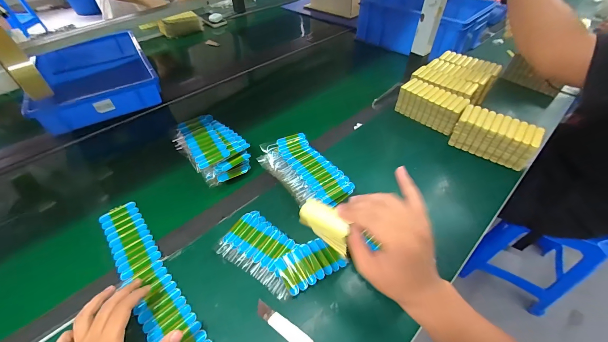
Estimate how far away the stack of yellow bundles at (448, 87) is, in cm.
72.5
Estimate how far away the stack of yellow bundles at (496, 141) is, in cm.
60.5
